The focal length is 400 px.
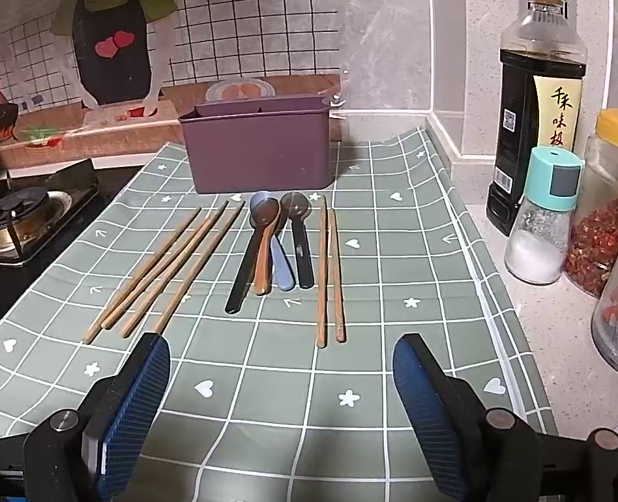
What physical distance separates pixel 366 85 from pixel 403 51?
8.3cm

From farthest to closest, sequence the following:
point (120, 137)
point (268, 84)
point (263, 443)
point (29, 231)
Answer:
point (120, 137) > point (268, 84) > point (29, 231) > point (263, 443)

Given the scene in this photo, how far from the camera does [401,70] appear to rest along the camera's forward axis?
57.7 cm

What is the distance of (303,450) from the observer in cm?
21.8

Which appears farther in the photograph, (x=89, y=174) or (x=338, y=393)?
(x=89, y=174)

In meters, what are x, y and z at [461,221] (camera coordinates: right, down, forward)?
(0.160, -0.030, 0.399)

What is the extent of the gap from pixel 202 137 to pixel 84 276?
8.70 inches

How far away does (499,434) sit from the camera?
71mm

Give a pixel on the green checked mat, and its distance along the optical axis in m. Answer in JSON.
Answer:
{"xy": [283, 377], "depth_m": 0.273}

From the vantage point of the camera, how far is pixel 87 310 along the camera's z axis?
1.100ft

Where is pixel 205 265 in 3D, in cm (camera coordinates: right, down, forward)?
(-10.3, 1.4, 39.1)

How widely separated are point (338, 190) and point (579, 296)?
31.4cm

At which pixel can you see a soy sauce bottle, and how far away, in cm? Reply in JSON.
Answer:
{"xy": [536, 103], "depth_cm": 31.3}

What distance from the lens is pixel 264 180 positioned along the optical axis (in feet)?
1.660

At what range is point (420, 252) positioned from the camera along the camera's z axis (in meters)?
0.386

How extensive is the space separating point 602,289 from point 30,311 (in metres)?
0.548

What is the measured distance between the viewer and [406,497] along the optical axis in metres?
0.174

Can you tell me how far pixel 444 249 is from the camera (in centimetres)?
38.3

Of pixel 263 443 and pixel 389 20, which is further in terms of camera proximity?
pixel 389 20

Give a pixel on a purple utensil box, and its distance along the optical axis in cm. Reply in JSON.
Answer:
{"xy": [256, 153], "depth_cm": 48.4}
